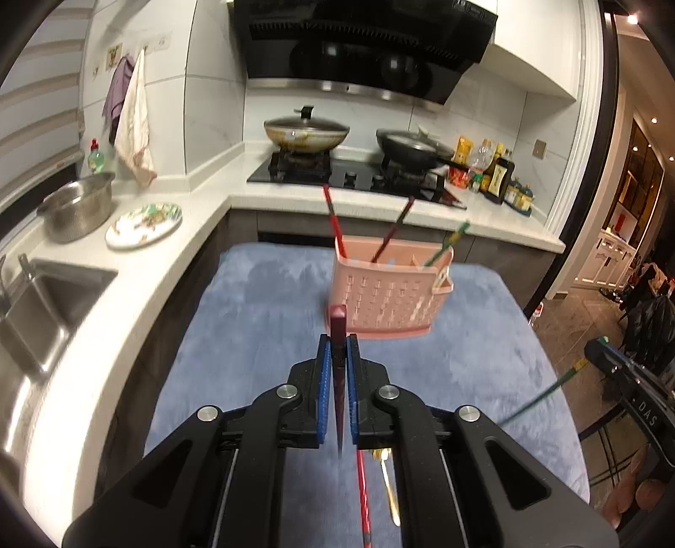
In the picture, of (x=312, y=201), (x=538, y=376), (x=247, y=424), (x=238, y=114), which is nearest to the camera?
(x=247, y=424)

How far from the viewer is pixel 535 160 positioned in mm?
951

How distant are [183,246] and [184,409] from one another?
12.18 inches

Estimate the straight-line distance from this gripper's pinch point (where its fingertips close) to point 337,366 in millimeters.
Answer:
14

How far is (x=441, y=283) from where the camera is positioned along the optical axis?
0.40 meters

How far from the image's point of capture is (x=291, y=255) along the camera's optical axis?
56.6cm

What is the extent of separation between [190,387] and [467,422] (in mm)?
359

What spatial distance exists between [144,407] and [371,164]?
1.19 meters

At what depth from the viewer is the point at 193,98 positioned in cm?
53.3

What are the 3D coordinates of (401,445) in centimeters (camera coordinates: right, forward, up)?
(1.7, 5.6, -4.6)

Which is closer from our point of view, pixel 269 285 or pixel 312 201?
pixel 269 285

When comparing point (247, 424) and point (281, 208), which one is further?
point (281, 208)

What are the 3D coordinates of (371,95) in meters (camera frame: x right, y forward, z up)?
(0.146, 0.941, 0.787)

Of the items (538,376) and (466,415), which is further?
(538,376)

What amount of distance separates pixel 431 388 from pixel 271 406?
0.35 m

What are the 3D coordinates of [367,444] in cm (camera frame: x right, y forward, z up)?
(0.9, 6.6, -5.2)

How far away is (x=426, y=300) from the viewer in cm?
37.8

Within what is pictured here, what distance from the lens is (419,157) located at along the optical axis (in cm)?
82.8

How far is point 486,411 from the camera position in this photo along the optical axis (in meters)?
0.31

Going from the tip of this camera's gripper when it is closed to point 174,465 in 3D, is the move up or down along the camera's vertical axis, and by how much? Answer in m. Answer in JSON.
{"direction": "down", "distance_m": 0.020}

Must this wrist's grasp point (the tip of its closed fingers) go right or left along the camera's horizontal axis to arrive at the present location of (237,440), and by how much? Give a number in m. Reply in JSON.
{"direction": "left", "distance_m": 0.030}

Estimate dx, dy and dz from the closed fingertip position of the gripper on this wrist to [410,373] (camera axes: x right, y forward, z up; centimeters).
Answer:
(11.1, 23.7, -11.9)

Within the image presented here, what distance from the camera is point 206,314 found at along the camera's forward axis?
402mm

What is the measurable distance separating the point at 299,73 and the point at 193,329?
1.04m

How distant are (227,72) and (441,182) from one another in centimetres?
93.4

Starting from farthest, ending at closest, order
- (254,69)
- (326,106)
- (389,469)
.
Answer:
(326,106), (254,69), (389,469)

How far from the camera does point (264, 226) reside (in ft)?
2.46
